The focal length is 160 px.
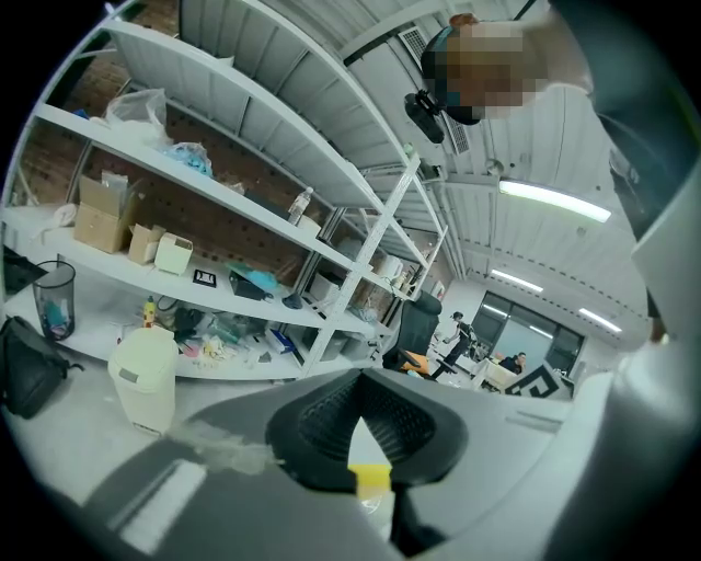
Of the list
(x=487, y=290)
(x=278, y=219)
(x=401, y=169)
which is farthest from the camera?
(x=487, y=290)

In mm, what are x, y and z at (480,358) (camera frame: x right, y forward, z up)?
(3417, 3634, -2052)

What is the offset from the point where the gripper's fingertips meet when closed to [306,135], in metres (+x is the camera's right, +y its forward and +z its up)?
(-0.210, 0.431, 0.674)

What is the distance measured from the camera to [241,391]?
2.570 ft

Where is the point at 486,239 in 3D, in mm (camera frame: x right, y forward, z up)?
(2497, 2585, 834)

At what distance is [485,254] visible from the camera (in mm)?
2752

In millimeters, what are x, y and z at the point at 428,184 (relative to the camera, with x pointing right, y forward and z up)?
(952, 1834, 1269)

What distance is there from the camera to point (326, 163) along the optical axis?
0.762 meters

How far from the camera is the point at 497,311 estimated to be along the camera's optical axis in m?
3.717

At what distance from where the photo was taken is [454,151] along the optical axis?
125.7 cm

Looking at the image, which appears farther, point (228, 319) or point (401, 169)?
point (401, 169)

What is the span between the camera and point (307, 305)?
1.130 meters

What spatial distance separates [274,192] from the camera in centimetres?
107.7

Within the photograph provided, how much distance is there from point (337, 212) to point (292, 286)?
782 mm

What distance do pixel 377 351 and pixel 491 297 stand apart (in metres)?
4.256

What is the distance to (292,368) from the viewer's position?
1.014 meters

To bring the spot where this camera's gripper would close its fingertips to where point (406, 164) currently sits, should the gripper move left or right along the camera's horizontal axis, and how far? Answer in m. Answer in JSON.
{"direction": "right", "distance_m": 0.351}

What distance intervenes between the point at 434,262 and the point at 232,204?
11.375 feet

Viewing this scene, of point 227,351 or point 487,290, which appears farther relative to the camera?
point 487,290

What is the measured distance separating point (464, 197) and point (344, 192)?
211.0 centimetres

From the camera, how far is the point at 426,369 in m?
1.282

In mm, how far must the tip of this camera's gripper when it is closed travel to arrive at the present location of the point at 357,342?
1413

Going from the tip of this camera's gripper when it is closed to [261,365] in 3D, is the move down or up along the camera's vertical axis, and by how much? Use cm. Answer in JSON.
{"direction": "down", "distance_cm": 44.9}

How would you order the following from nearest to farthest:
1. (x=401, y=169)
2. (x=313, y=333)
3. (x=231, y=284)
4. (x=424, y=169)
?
(x=231, y=284)
(x=401, y=169)
(x=313, y=333)
(x=424, y=169)

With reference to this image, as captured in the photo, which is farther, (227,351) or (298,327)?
(298,327)

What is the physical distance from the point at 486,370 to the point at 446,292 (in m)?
3.136

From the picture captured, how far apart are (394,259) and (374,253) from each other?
1.927 feet
